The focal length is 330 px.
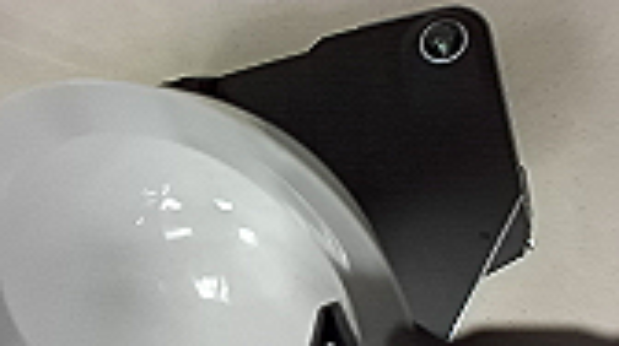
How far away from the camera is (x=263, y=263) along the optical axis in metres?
0.172

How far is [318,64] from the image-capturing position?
0.444 m

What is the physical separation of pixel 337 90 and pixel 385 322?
33.2 cm

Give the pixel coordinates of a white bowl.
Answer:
[160, 230]

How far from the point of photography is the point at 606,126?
1.803 feet

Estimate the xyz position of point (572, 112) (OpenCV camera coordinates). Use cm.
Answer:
(45.0, -10.4, 56.6)

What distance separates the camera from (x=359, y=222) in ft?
0.484

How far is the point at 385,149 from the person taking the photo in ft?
1.315

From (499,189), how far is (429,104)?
0.121 metres

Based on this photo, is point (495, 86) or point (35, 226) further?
point (495, 86)

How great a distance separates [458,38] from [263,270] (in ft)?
1.163

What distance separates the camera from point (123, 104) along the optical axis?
0.474 feet

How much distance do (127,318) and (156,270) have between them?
29 millimetres

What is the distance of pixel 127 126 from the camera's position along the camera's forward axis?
0.501ft

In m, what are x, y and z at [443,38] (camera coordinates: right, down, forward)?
(0.157, -0.157, 0.387)

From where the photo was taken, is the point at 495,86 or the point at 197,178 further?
the point at 495,86

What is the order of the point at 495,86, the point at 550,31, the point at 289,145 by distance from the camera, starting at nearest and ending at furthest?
1. the point at 289,145
2. the point at 495,86
3. the point at 550,31

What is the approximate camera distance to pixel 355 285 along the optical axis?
15.4 centimetres
